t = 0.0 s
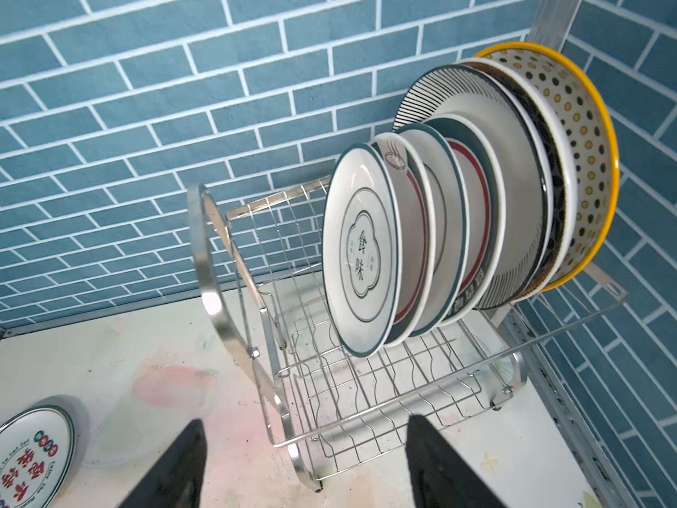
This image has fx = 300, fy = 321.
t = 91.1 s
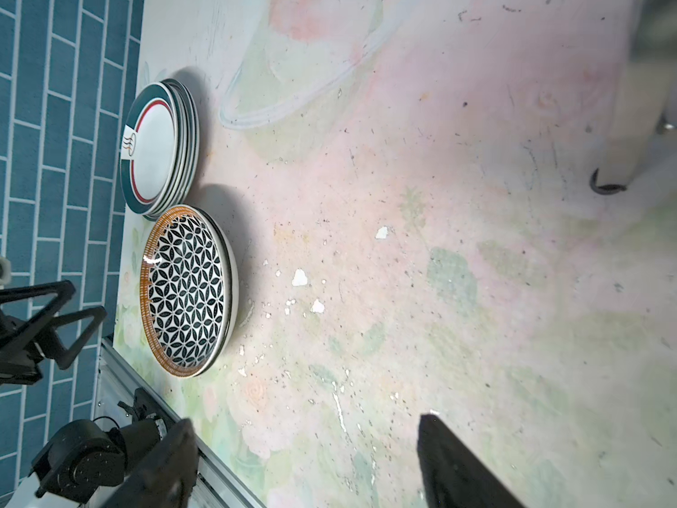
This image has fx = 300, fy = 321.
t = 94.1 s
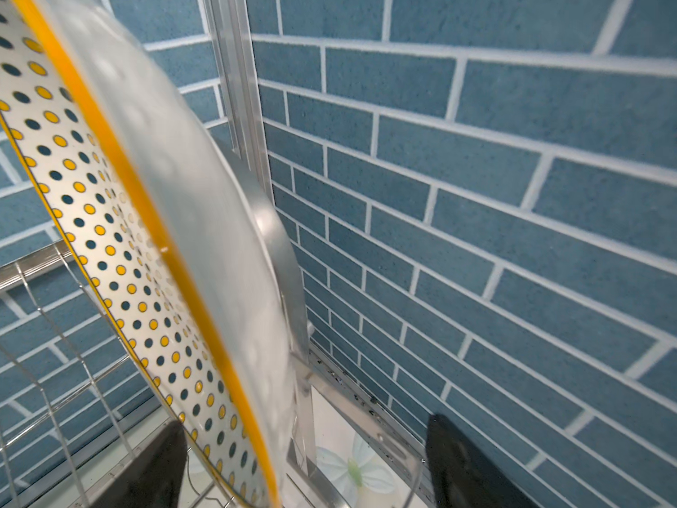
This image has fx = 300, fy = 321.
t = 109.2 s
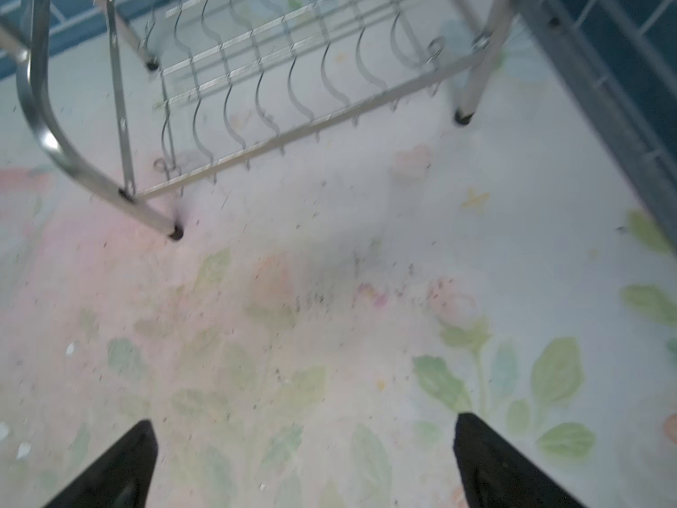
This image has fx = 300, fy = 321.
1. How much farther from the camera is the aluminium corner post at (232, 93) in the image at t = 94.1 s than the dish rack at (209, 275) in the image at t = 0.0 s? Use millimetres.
149 mm
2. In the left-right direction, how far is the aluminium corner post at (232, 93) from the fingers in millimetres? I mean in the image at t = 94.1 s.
left by 85 mm
